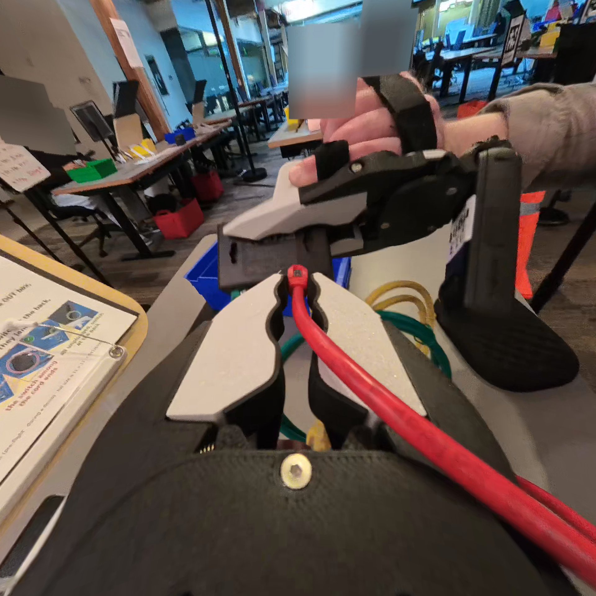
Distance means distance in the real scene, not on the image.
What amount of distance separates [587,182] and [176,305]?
0.687m

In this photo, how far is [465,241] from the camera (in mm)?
146

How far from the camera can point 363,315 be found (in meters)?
0.096

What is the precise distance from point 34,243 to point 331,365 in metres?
4.956

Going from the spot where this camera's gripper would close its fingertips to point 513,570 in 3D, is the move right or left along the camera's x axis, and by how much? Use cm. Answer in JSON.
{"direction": "right", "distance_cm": 3.3}

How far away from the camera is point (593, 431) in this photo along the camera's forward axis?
0.279 metres

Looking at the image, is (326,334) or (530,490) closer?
(326,334)

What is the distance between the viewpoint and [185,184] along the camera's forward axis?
116.57 inches

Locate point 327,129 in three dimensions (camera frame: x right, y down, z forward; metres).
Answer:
(0.022, -0.124, 0.184)

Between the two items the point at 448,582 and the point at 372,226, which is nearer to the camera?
the point at 448,582

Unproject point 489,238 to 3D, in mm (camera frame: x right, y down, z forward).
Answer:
(105, -32, 137)

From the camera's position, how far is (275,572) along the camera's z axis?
0.038m

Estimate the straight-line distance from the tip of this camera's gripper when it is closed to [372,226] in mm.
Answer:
84

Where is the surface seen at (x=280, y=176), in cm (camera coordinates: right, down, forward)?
(-1.3, -8.8, 18.1)

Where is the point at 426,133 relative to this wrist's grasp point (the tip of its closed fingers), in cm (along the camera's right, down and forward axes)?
(7.9, -9.1, 1.2)

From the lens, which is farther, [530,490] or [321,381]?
[530,490]

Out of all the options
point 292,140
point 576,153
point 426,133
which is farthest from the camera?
point 292,140

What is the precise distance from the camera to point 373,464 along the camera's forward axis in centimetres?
5.0

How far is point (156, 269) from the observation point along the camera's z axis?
2.244 metres

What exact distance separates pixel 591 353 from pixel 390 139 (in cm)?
153.3

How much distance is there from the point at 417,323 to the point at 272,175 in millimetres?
3930

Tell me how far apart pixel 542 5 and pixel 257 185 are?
225.01 inches

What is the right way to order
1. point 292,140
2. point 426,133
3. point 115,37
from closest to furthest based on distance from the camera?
1. point 426,133
2. point 292,140
3. point 115,37

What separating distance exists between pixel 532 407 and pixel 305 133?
174.7cm

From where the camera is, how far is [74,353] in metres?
0.244

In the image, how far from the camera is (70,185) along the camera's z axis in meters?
2.032

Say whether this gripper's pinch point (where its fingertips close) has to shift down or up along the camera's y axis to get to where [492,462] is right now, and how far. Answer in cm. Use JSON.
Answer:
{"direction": "down", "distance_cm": 4.6}
